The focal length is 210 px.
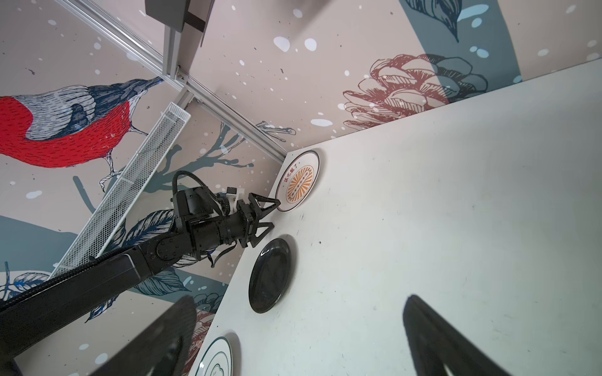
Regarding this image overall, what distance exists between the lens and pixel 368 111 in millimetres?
456

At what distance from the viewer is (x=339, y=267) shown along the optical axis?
0.354 meters

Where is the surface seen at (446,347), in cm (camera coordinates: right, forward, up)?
(4.7, 6.8, -4.9)

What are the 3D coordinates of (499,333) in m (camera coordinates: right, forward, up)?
(0.180, 0.190, -0.125)

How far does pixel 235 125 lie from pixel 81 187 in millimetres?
421

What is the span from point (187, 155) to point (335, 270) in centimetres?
54.2

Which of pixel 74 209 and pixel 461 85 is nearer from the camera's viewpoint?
pixel 461 85

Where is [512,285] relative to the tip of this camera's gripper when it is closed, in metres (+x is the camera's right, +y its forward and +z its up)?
(0.200, 0.103, -0.038)

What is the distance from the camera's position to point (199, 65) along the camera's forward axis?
56.8 centimetres

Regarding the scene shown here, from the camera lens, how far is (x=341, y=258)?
0.359m

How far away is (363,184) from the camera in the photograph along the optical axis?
1.321 ft

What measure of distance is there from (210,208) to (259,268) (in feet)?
0.595

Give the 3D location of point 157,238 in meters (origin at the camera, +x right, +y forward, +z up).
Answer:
(-0.257, 0.380, -0.091)

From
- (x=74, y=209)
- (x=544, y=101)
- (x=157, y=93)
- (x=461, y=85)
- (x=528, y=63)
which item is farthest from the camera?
(x=157, y=93)

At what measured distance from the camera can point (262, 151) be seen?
78.0 cm

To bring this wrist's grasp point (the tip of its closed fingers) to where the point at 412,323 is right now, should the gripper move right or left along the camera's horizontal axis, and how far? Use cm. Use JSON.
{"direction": "right", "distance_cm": 4.8}

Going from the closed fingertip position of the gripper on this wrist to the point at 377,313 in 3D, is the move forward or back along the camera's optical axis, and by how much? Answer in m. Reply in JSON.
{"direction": "forward", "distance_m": 0.182}

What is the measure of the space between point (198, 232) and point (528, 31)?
0.566 m

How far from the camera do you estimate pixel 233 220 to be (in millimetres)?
470

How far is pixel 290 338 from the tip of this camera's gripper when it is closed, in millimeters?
335

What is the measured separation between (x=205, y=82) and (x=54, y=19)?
33.3 cm

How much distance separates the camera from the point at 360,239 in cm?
35.0

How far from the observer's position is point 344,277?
0.340 metres

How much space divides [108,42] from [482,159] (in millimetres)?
840

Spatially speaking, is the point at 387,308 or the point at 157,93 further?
the point at 157,93

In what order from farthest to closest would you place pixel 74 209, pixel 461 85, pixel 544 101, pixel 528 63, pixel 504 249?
pixel 74 209 → pixel 461 85 → pixel 528 63 → pixel 544 101 → pixel 504 249

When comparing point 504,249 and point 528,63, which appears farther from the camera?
point 528,63
